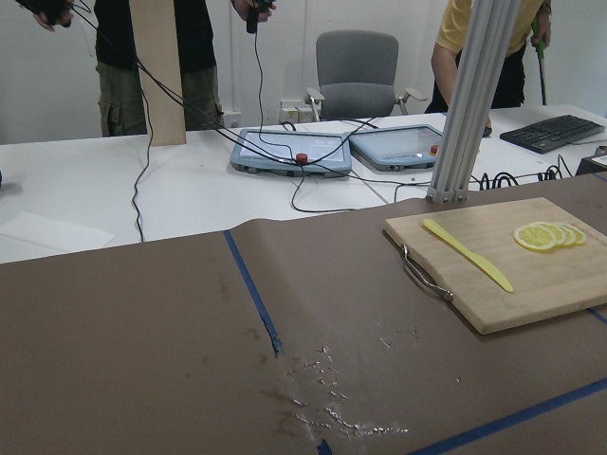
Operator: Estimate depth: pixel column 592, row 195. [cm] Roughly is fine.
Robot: 85 cm.
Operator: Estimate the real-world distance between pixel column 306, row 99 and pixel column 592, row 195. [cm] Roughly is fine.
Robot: 156 cm.
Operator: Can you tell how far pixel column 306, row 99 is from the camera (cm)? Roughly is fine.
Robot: 219 cm.
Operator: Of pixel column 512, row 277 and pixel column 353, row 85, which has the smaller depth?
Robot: Pixel column 512, row 277.
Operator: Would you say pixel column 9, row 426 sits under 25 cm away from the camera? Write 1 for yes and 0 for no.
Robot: 0
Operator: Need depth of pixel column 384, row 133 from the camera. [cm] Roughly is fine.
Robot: 128 cm.
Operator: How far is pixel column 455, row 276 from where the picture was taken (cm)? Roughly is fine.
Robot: 58 cm.
